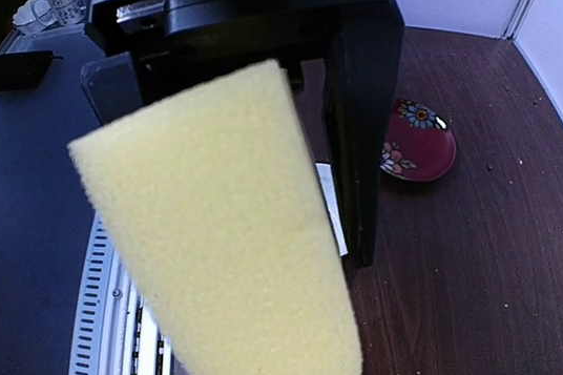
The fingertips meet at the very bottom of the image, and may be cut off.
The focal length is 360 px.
Q1. Could you tell me the side and height adjustment to line the gripper up with the yellow sponge?
A: left by 2.0 cm; up by 5.7 cm B: left by 2.0 cm; down by 5.7 cm
A1. A: left by 2.0 cm; up by 5.7 cm

